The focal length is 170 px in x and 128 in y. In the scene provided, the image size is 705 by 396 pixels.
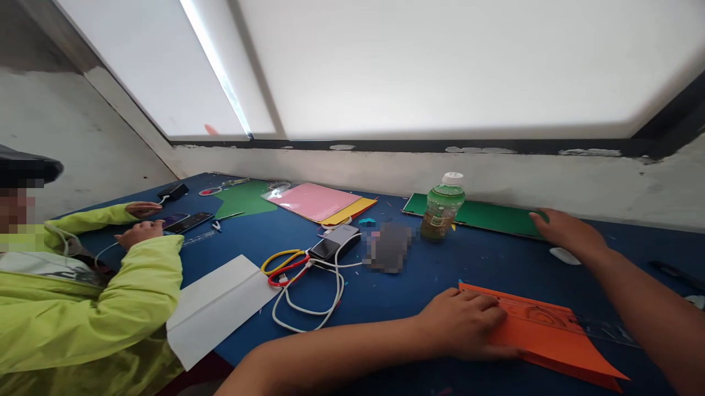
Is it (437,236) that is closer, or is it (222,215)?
(437,236)

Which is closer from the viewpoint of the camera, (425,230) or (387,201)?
(425,230)

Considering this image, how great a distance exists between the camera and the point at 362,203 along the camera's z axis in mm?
601

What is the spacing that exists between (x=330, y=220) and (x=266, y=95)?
630 millimetres

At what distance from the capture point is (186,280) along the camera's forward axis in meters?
0.375

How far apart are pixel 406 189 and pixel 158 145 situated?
1845 millimetres

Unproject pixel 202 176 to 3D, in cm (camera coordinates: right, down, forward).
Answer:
(-93.3, -20.4, 114.5)

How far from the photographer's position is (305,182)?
33.34 inches

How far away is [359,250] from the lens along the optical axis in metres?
0.421

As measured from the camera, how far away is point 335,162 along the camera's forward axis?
68.2 cm

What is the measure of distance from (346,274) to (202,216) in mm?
588

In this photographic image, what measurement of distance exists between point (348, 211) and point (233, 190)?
24.49 inches

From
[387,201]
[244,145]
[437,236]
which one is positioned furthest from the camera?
[244,145]

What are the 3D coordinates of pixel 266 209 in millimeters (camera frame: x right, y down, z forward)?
(-281, 47, 629)

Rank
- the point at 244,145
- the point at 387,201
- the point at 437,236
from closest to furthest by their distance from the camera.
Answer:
the point at 437,236, the point at 387,201, the point at 244,145

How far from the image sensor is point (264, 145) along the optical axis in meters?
0.811

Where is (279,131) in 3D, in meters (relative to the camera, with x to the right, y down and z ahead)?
(-0.266, -0.373, 0.715)

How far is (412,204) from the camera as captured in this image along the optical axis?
0.563 m

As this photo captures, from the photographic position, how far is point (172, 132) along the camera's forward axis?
1234 millimetres

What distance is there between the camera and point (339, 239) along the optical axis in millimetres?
395

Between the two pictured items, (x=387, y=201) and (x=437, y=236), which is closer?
(x=437, y=236)

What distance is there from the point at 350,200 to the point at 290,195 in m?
0.254

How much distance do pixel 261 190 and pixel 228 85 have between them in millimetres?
529
